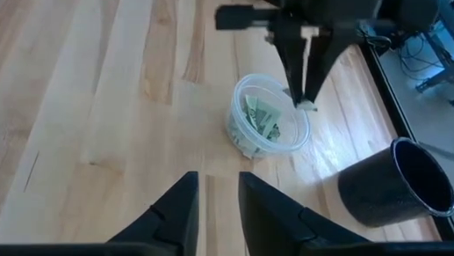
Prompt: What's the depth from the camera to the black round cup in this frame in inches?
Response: 12.7 inches

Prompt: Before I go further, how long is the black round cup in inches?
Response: 4.9 inches

